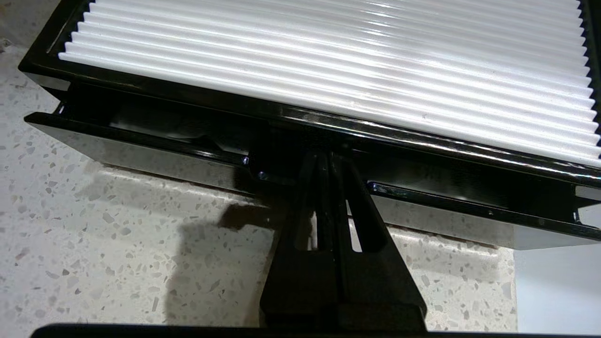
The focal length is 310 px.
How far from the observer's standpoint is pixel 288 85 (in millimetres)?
107

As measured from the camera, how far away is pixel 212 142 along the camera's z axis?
0.120 meters

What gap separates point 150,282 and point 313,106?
115mm

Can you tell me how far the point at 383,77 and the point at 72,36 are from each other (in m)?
0.115

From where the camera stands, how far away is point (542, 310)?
279mm

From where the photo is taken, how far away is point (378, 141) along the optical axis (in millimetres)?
102

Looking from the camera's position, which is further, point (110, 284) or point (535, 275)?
point (535, 275)

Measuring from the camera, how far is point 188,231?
6.07 inches

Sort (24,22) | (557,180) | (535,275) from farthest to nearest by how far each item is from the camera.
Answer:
(535,275) → (24,22) → (557,180)

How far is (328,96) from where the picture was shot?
10.6 centimetres

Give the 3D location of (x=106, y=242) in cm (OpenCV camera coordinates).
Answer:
(-9.7, 3.4, 15.1)

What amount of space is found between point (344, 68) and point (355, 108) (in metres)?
0.017

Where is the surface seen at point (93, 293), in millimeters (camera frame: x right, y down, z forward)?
(-98, 56, 143)

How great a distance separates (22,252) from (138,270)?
0.058m

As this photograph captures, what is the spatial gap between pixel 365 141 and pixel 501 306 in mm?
118

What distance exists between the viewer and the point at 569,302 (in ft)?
0.934

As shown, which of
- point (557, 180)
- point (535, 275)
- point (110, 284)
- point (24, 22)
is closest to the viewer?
point (557, 180)

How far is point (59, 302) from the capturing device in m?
0.141

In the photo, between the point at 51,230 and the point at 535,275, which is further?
the point at 535,275

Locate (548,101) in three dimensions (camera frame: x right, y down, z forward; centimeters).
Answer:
(9.0, -2.7, 10.9)

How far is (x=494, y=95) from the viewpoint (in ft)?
0.362

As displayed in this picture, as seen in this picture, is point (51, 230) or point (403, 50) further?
point (51, 230)
